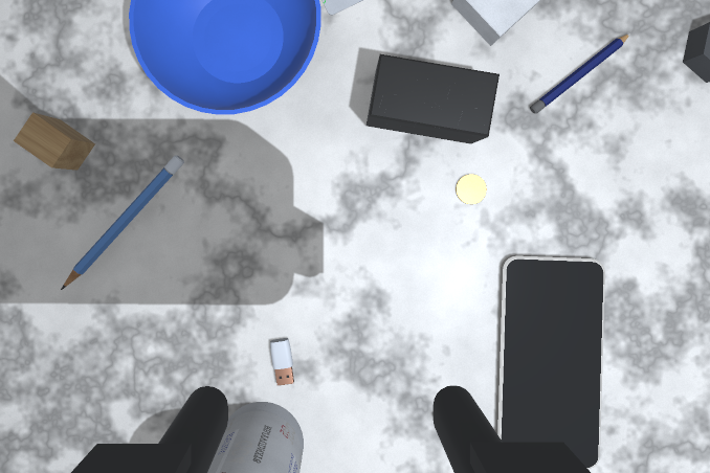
[request] Lining up with the block near 433,99 — what's the left/right and up/down move for the gripper? Report lengths in centimetres.
[reply] Right 6.4 cm and up 12.9 cm
[request] Is the block near 53,142 within a radius of 15 cm around the gripper fingertips? (yes/no)
[reply] No
[request] How far away is the coin from the hand's fingertips? Report lengths in centimetres.
[reply] 22.1 cm
[request] How far left/right must the TCP travel to sit in line with the bowl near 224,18? Report lengths in centimetres.
[reply] Left 7.6 cm
